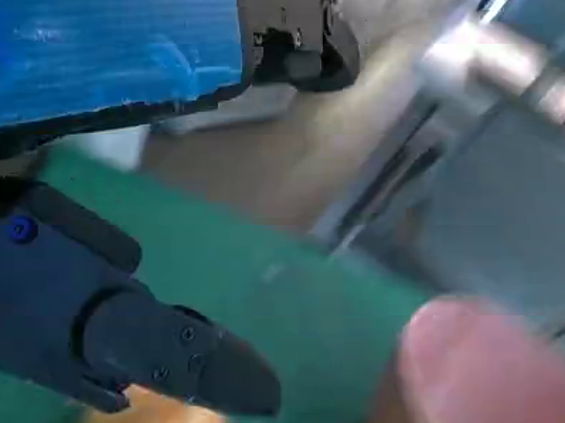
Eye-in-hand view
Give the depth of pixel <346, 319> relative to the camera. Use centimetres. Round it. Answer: 49 centimetres from the camera.
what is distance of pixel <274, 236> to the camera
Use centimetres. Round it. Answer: Estimated at 52 centimetres.
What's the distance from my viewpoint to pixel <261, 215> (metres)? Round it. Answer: 1.64 metres, roughly.
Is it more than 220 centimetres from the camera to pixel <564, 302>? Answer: no
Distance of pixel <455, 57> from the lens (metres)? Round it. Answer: About 1.21 metres from the camera.
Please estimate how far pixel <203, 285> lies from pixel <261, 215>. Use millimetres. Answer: 1215 millimetres or so.
